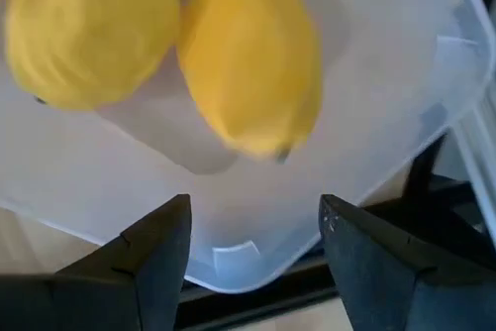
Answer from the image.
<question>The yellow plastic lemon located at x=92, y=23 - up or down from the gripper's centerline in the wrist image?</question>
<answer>In the wrist camera image, pointing straight at the yellow plastic lemon located at x=92, y=23 requires the gripper to move up.</answer>
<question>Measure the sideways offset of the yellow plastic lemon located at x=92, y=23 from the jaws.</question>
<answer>Relative to the jaws, the side-to-side position of the yellow plastic lemon located at x=92, y=23 is 4.7 cm left.</answer>
